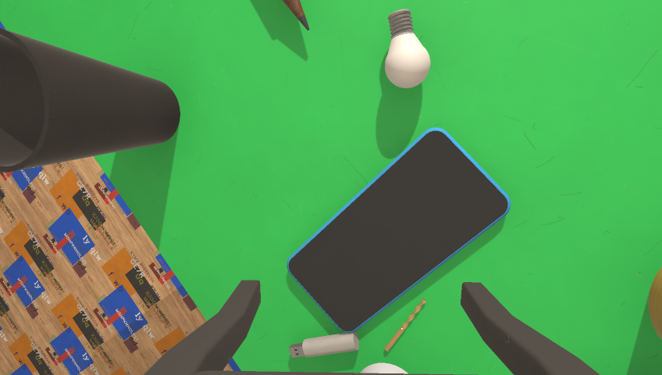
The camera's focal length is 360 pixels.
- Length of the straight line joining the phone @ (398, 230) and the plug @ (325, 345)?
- The straight-line distance between the phone @ (398, 230) and the plug @ (325, 345) is 10.3 cm.
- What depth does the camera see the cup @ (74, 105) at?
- The distance from the camera to the cup @ (74, 105) is 18.9 cm.
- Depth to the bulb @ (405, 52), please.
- The camera sees the bulb @ (405, 52) at a depth of 20.7 cm.
